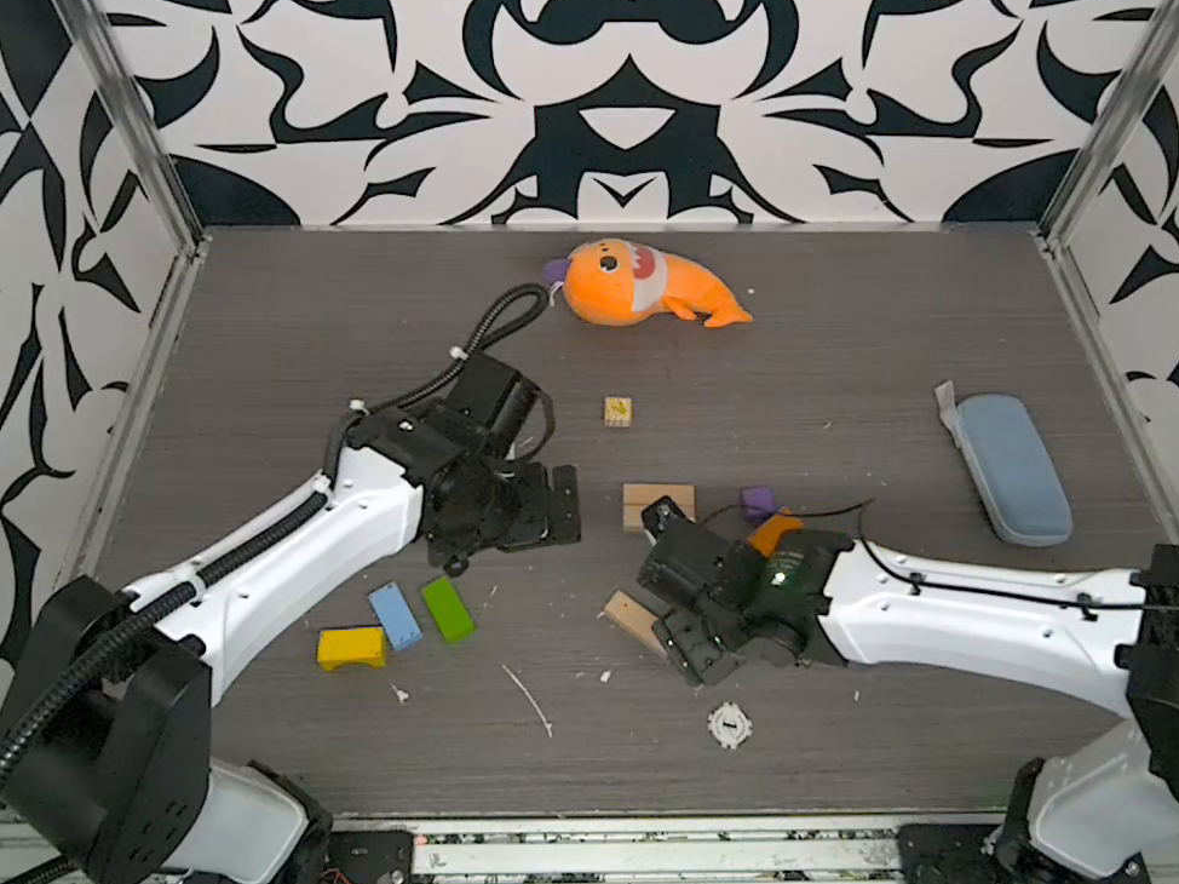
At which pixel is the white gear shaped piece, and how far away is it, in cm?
(729, 723), 83.3 cm
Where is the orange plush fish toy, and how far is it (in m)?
(602, 282), 1.073 m
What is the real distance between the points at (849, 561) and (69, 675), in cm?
43.9
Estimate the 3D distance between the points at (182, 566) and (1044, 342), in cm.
101.9
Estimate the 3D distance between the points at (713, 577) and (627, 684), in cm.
26.2
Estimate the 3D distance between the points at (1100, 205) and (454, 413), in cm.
95.6
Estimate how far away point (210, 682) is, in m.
0.46
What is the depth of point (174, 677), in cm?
42.0
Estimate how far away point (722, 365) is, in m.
1.10
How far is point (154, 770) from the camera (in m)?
0.43
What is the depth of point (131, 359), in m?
1.16
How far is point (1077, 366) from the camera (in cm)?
111.9
